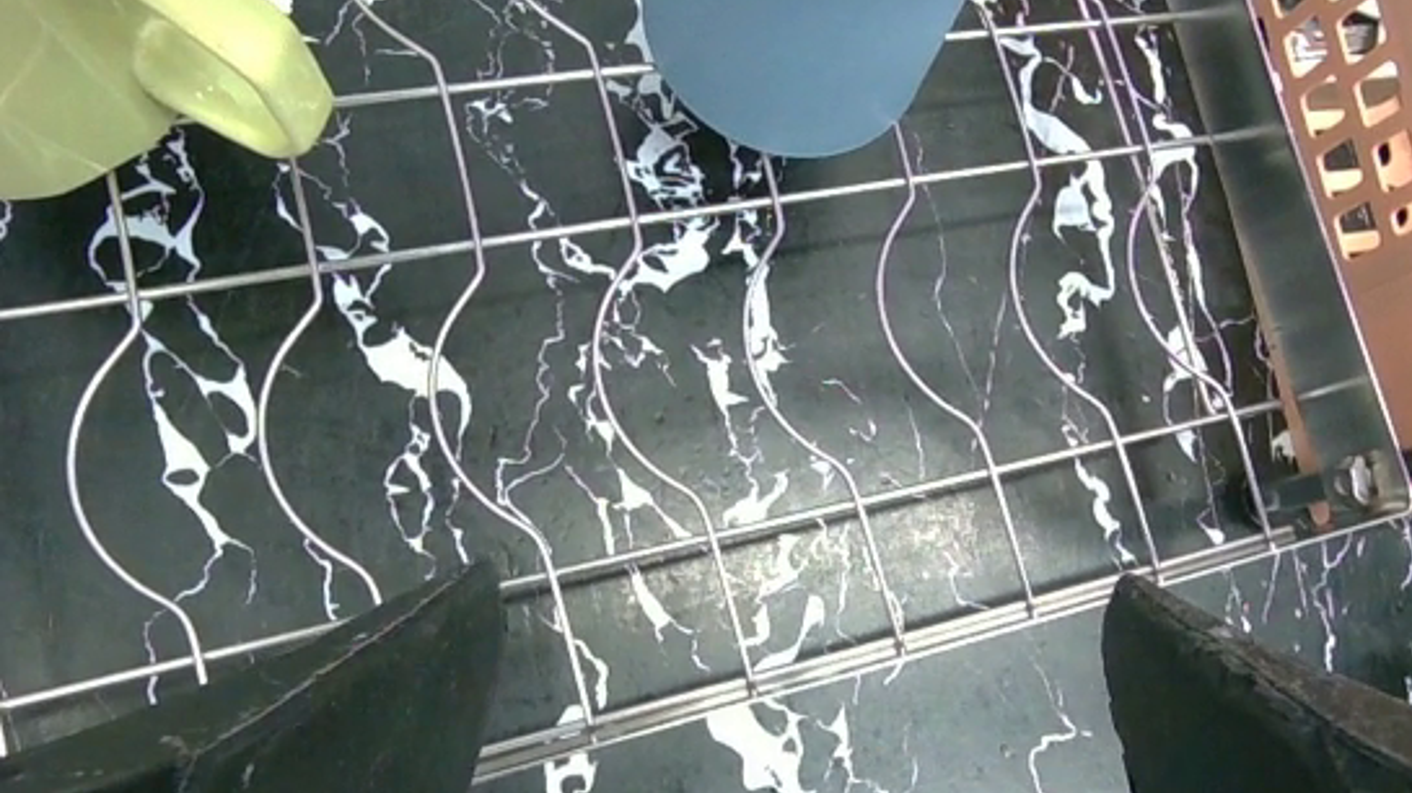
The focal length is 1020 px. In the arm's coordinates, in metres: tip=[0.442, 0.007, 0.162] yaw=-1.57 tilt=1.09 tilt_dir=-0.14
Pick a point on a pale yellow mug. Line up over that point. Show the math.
Pale yellow mug: at (130, 29)
Going straight down, the gripper lands at: (672, 627)
Gap right in the picture ≈ -0.121 m
Gap up in the picture ≈ 0.111 m
Picture right, in the arm's axes = (cos(yaw), sin(yaw)) = (cos(-1.57), sin(-1.57)) = (0.001, -1.000)
Picture up, in the arm's axes = (-sin(yaw), cos(yaw)) = (1.000, 0.001)
Move = gap right × picture right + gap up × picture up = -0.121 × (0.001, -1.000) + 0.111 × (1.000, 0.001) = (0.111, 0.121) m
Goal = tip + move = (0.442, 0.007) + (0.111, 0.121) = (0.553, 0.128) m
Distance to move = √(0.111² + 0.121²) = 0.164 m
Lined up to begin with (within 0.02 m)? 0.164 ≥ 0.02, so no
